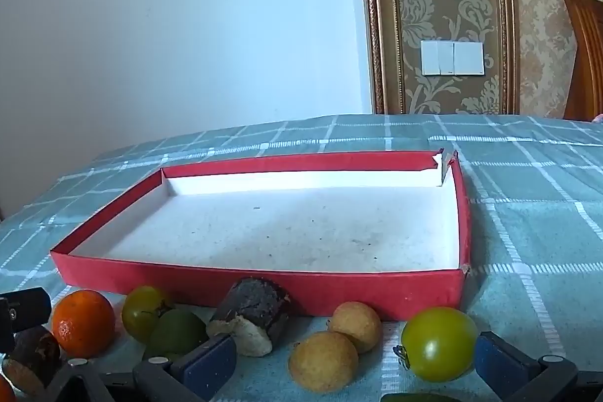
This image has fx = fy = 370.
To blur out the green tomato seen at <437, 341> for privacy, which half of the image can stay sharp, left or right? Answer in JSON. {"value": "left"}
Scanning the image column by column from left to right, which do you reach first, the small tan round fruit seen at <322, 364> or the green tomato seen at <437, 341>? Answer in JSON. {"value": "the small tan round fruit"}
